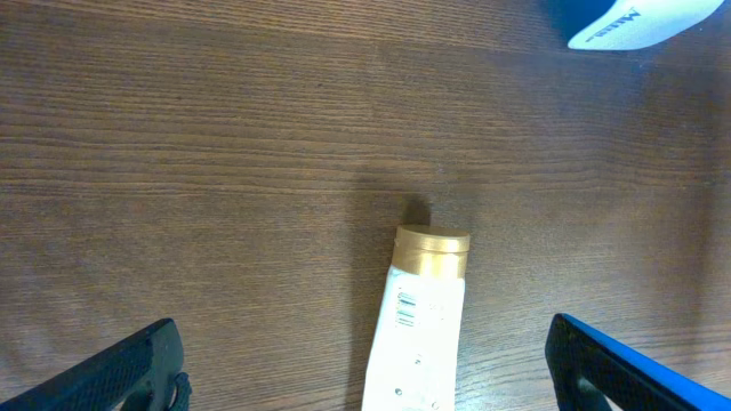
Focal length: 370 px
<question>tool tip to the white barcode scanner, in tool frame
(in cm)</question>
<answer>Right: 18.9 cm, up: 7.4 cm, forward: 21.5 cm.</answer>
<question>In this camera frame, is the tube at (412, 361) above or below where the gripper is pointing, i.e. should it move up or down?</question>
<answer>Down.</answer>
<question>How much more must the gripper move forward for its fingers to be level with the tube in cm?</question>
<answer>About 9.9 cm.</answer>
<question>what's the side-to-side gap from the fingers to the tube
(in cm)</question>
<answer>Right: 3.0 cm.</answer>
